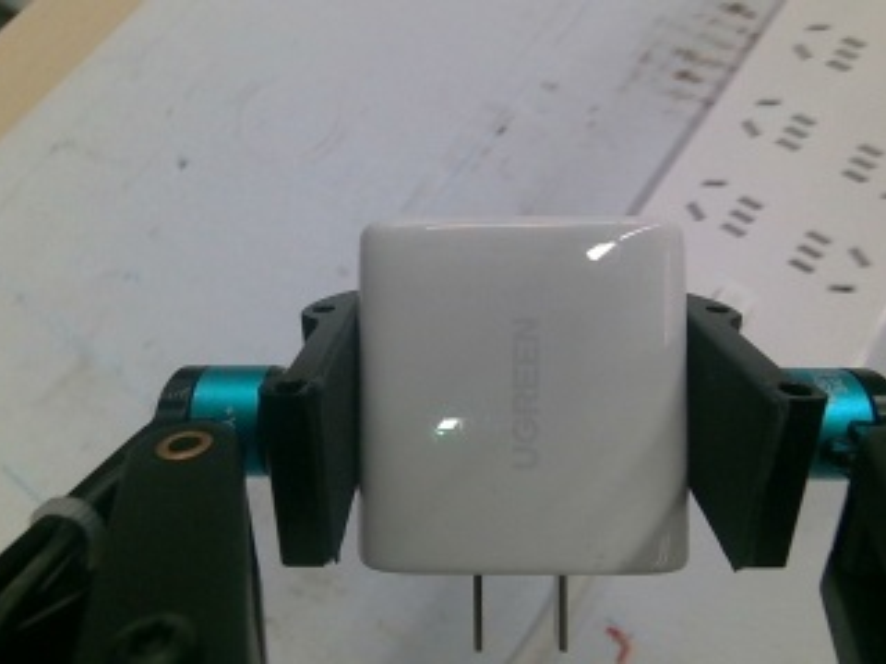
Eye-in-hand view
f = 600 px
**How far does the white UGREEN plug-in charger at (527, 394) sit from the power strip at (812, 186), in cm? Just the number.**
17.8

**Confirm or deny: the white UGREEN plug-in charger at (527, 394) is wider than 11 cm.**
no

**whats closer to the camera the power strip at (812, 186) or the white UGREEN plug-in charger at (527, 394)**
white UGREEN plug-in charger

